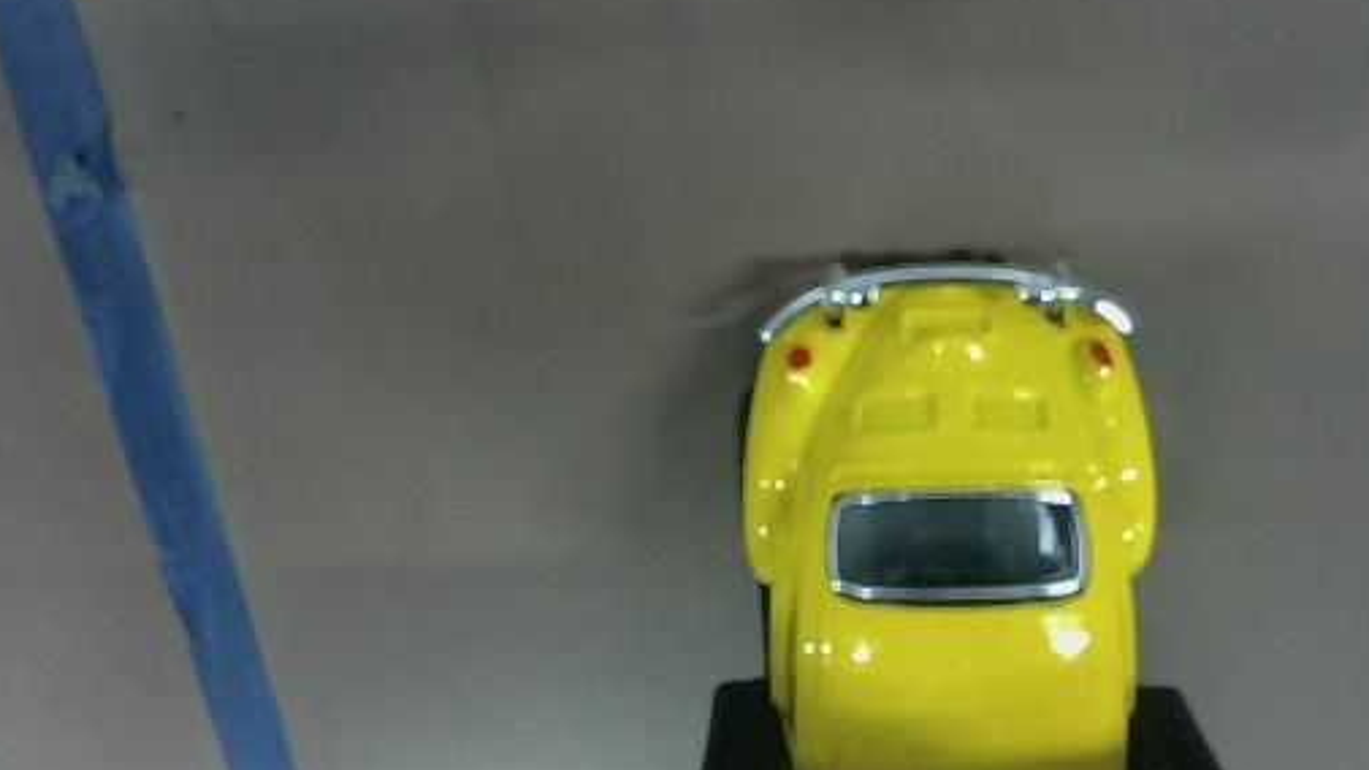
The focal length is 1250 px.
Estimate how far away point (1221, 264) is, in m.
0.146
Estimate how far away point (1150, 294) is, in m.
0.148
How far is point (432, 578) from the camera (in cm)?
16.7
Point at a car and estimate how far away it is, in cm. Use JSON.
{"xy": [944, 427], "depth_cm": 13.4}
